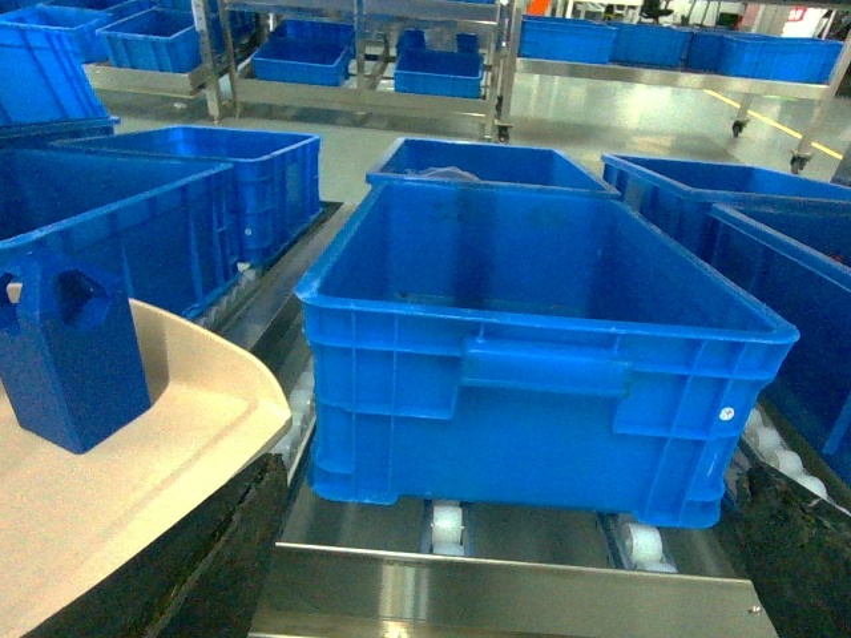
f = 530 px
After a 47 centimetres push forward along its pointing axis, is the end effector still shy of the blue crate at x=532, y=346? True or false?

False.

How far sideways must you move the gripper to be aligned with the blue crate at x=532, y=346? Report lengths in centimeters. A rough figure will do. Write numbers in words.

Right five centimetres.

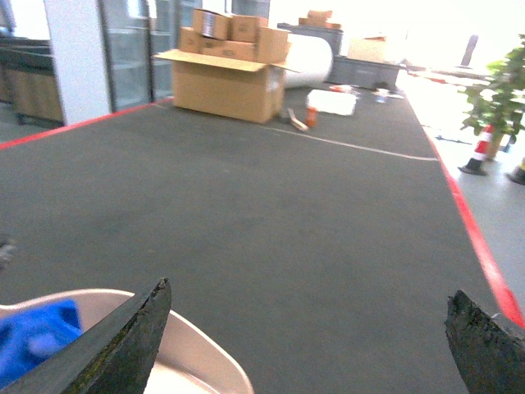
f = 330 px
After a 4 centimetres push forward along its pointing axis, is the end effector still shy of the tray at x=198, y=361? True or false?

True.

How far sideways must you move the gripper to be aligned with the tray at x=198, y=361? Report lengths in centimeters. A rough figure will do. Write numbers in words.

Left seven centimetres.

